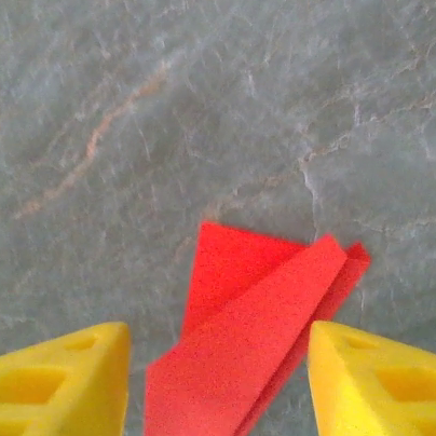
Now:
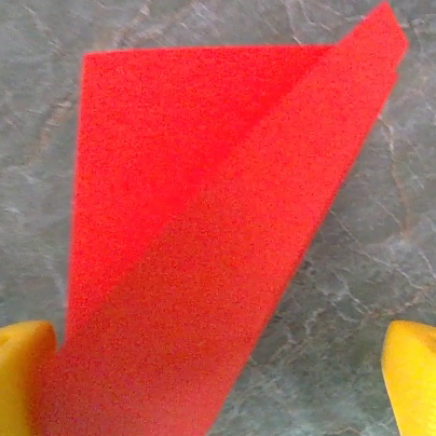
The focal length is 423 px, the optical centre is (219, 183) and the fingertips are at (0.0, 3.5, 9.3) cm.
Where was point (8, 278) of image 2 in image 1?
[150, 329]
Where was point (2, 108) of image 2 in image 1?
[159, 233]
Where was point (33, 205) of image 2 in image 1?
[167, 291]
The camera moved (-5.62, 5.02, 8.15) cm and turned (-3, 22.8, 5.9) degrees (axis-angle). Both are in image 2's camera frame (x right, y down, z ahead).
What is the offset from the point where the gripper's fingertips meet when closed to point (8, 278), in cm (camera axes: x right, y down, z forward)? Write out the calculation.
In image 1: (150, 329)
Lens distortion: small
Without the rotation = (150, 329) rotated by (3, -22.8, -5.9) degrees = (-24, 341)
Parallax in y = 341 - 278 = 63 px
Pixels from centre = 341 - 183 = 158 px
Depth = (focal length * move down - pixels from centre * move ahead) / parallax = (423 * 5.02 - 158 * 8.15) / 63 = (2123.46 - 1287.7) / 63 = 835.76 / 63 = 13.3 cm
Right of the camera = (x - centre x) * depth / focal length = (8 - 219) * 13.3 / 423 = -6.6 cm
Down from the camera = (y - centre y) * depth / focal length = (278 - 183) * 13.3 / 423 = 3.0 cm
Offset = (right, down, depth) - fingertips = (-6.6, 3.0, 13.3) - (0.0, 3.5, 9.3) = (-6.6, -0.5, 4.0) cm
Would closing now pinch that exact spot? no
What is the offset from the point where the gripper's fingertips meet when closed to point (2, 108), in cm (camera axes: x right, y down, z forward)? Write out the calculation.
In image 1: (159, 233)
Lens distortion: small
Without the rotation = (159, 233) rotated by (3, -22.8, -5.9) degrees = (-27, 233)
Parallax in y = 233 - 108 = 125 px
Pixels from centre = 233 - 183 = 50 px
Depth = (focal length * move down - pixels from centre * move ahead) / parallax = (423 * 5.02 - 50 * 8.15) / 125 = (2123.46 - 407.5) / 125 = 1715.96 / 125 = 13.7 cm
Right of the camera = (x - centre x) * depth / focal length = (2 - 219) * 13.7 / 423 = -7.0 cm
Down from the camera = (y - centre y) * depth / focal length = (108 - 183) * 13.7 / 423 = -2.4 cm
Offset = (right, down, depth) - fingertips = (-7.0, -2.4, 13.7) - (0.0, 3.5, 9.3) = (-7.0, -5.9, 4.4) cm
Would closing now pinch that exact spot? no
